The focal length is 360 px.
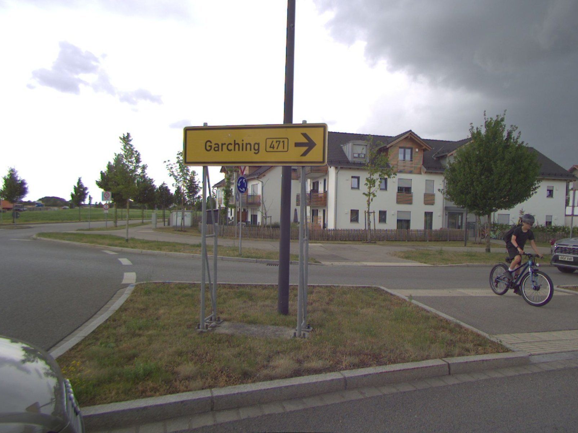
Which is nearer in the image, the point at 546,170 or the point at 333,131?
the point at 333,131

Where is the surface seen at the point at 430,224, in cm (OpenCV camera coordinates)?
(1338, 78, 3342)

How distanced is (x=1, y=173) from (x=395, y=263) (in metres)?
43.8

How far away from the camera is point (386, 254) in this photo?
14.8m

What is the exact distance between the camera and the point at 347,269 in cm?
1013

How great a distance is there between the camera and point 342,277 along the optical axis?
862cm

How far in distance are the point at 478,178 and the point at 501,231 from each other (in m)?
11.5

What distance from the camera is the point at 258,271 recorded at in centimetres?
919

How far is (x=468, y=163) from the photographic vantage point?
1778 cm

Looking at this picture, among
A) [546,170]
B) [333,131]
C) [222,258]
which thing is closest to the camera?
[333,131]

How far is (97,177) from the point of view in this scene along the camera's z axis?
1385 inches

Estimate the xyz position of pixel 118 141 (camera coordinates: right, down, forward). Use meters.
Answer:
(-8.61, -3.63, 18.20)

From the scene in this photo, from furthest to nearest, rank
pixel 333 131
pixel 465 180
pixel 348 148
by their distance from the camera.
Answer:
pixel 348 148
pixel 465 180
pixel 333 131

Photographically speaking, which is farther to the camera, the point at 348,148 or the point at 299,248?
the point at 348,148

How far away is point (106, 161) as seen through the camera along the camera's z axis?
3393 cm

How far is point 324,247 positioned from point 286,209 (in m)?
26.4

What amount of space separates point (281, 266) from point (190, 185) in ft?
111

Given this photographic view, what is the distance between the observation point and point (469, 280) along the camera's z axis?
8.82 meters

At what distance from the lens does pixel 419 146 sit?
33033mm

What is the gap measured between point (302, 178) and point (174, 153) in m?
38.8

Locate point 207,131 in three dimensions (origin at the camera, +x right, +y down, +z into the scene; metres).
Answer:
(-0.97, -0.97, 4.23)

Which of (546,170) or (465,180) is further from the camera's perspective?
(546,170)

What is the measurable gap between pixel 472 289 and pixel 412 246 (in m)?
11.5
